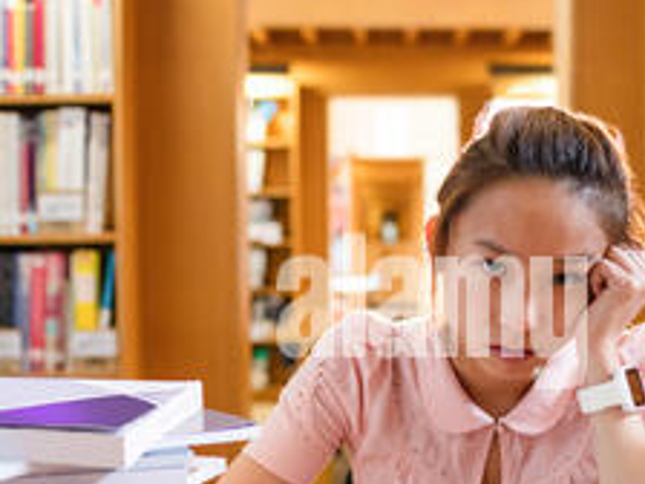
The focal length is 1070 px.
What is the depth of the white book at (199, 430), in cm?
94.2
